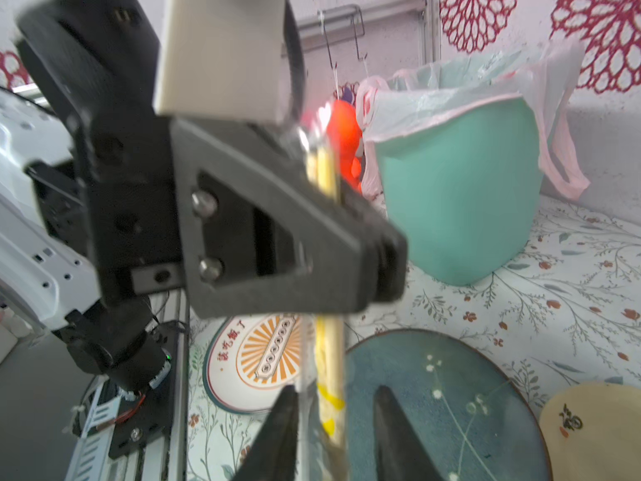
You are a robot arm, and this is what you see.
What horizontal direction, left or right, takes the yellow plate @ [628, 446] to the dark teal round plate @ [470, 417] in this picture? Left
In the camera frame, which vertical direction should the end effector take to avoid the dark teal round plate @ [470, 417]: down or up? Up
